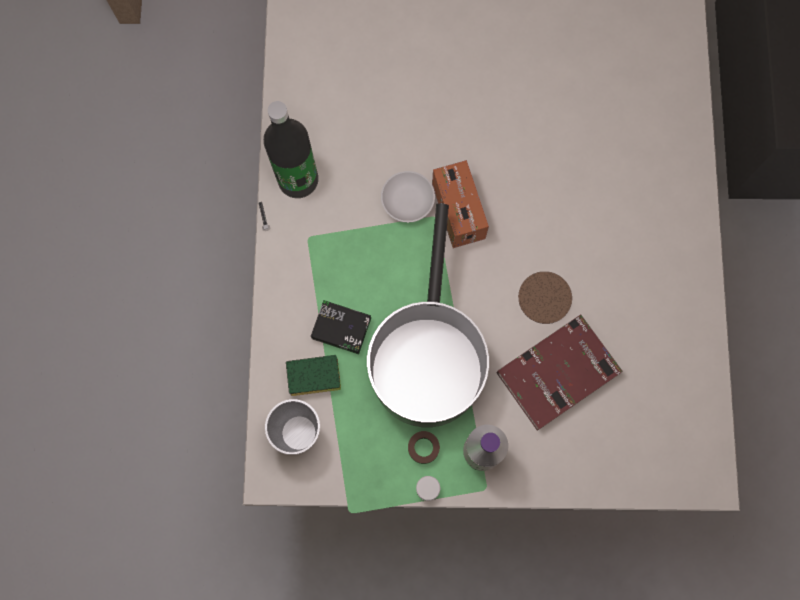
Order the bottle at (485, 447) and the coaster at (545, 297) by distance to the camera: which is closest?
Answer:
The bottle.
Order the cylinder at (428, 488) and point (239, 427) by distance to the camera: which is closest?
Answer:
The cylinder at (428, 488).
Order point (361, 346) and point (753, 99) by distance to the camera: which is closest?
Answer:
Point (361, 346).
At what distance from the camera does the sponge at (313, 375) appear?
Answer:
1.69 m.
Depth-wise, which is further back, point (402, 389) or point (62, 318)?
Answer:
Point (62, 318).
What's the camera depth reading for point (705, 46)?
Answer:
1.87 m.
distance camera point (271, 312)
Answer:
1.75 m.
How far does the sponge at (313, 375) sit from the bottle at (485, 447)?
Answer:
0.34 m.
